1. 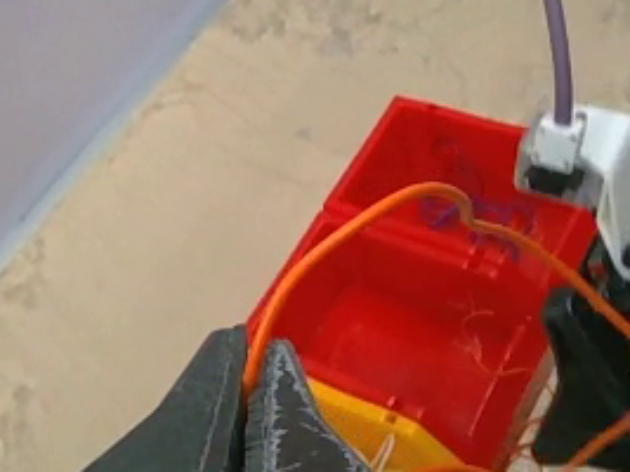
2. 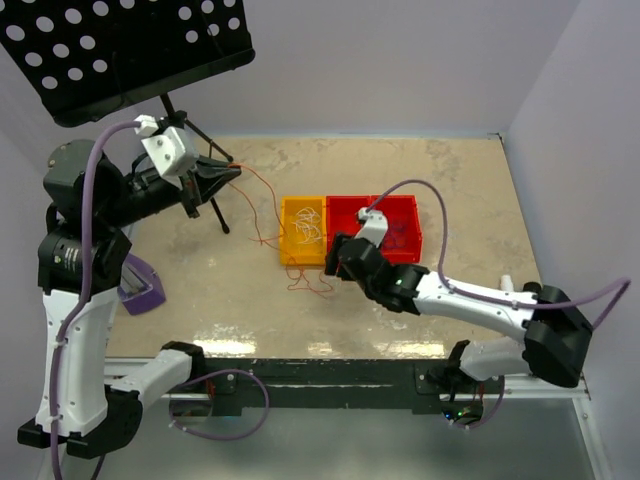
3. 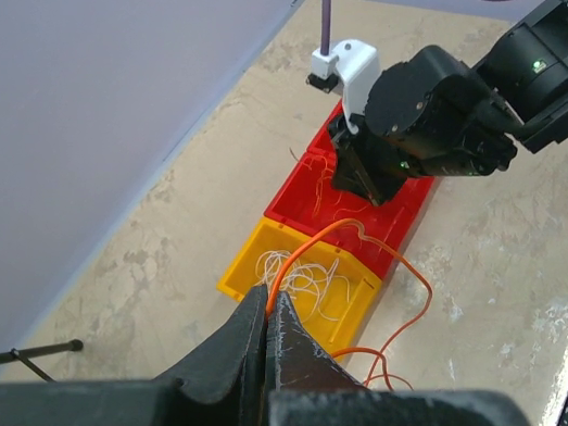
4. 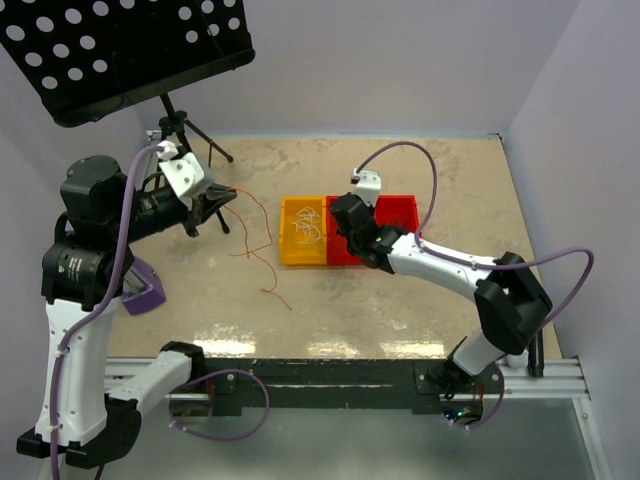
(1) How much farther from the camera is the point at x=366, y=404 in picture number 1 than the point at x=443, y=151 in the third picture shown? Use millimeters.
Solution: 262
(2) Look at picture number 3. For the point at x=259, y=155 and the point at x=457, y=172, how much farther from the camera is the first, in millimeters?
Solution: 416
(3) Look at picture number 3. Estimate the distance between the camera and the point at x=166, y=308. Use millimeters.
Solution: 647
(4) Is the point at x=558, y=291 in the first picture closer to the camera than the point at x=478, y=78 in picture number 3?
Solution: No
